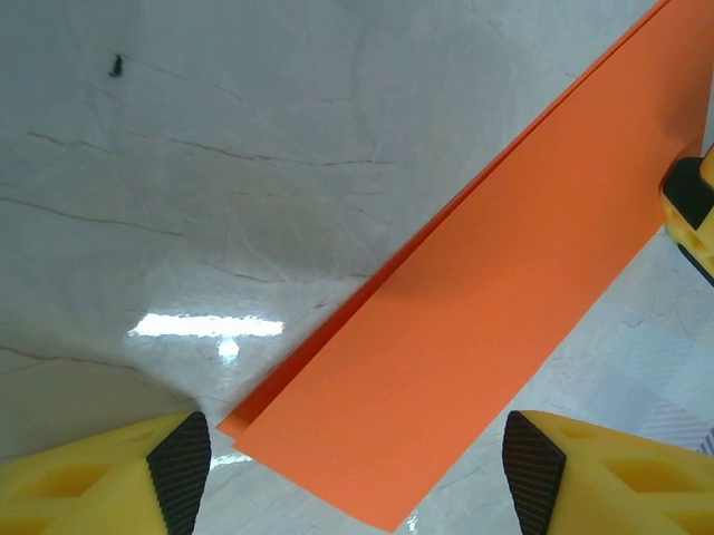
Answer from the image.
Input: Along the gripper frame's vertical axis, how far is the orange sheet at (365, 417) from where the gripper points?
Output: You'd move 0.020 m down.
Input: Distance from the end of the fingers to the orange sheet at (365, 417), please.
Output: Around 0.033 m to the orange sheet.
